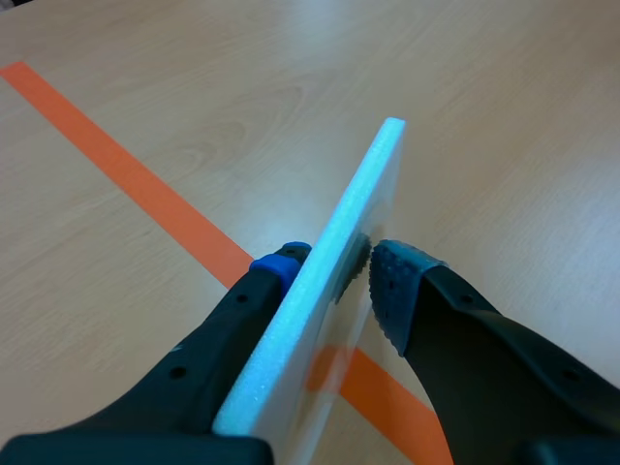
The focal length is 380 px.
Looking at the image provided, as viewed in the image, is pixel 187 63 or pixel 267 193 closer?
pixel 267 193

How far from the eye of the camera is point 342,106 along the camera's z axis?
25.8cm

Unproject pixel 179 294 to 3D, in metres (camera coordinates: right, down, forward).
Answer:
(-0.063, 0.026, 0.180)

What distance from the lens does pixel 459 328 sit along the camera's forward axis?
0.090 m

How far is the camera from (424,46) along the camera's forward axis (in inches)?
11.82

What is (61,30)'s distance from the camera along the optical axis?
1.069 ft

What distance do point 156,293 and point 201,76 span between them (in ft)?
0.590

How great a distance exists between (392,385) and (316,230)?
3.32 inches

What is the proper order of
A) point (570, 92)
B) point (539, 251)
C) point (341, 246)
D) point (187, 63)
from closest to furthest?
point (341, 246) < point (539, 251) < point (570, 92) < point (187, 63)

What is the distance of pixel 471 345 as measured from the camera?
0.087 m

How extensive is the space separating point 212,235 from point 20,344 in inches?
3.81

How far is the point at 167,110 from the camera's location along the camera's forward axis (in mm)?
260

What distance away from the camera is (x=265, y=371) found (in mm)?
79

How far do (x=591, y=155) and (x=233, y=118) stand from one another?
0.224 metres

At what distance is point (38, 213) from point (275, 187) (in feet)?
0.436

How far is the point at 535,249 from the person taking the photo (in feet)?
0.624

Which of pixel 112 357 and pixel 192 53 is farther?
pixel 192 53

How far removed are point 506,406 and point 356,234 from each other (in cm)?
5.7

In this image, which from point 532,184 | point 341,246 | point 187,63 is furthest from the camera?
point 187,63

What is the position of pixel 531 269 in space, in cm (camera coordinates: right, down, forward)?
(10.6, 1.5, 18.4)

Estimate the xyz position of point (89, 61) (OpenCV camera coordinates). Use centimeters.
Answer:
(-17.6, -14.1, 29.7)

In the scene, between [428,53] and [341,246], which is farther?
[428,53]

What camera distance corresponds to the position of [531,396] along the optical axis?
70 mm
